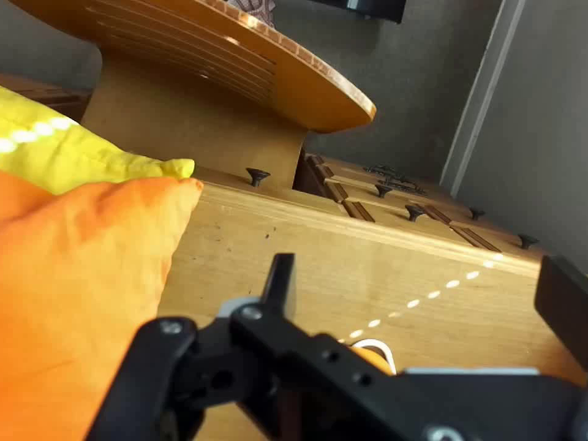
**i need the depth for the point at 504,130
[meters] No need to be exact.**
1.02m.

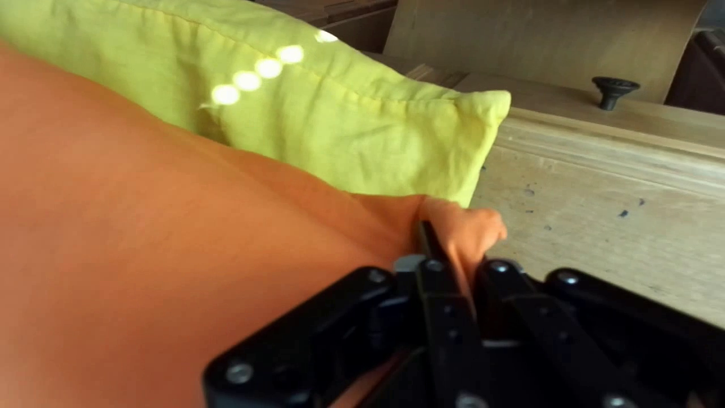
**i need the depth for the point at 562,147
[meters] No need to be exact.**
0.25m.

